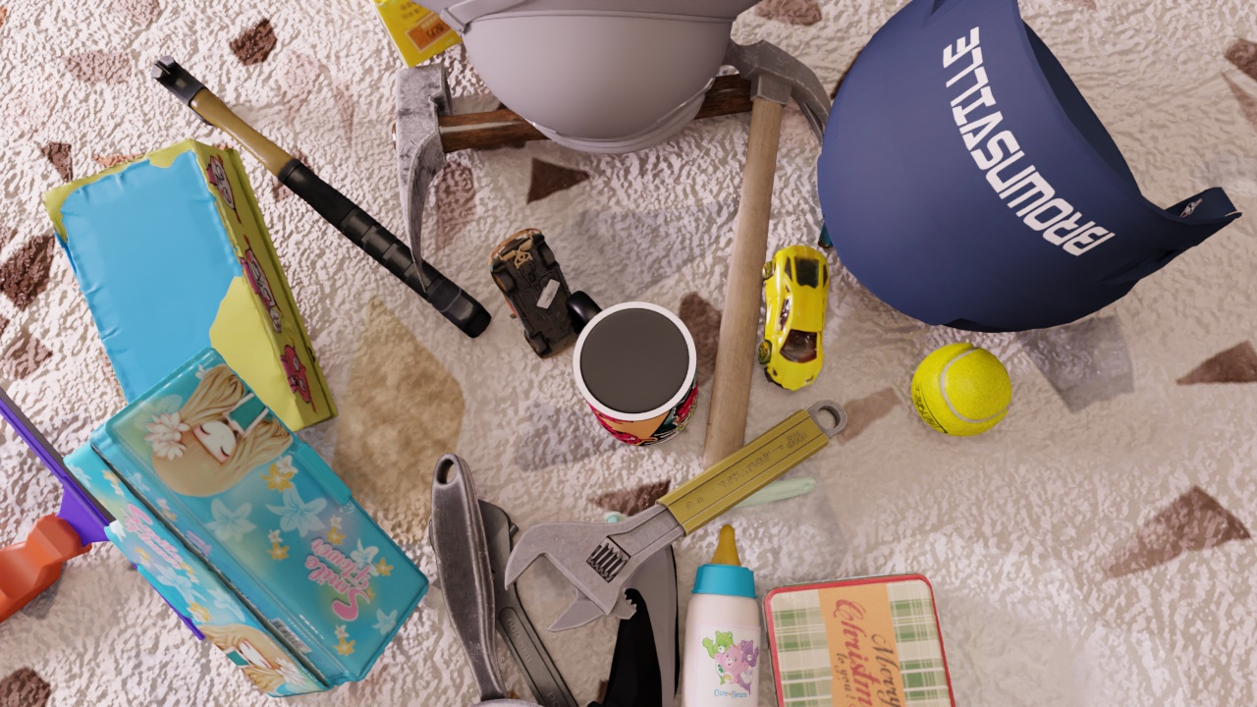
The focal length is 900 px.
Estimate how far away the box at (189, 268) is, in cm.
65.8
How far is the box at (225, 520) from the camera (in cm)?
61.6
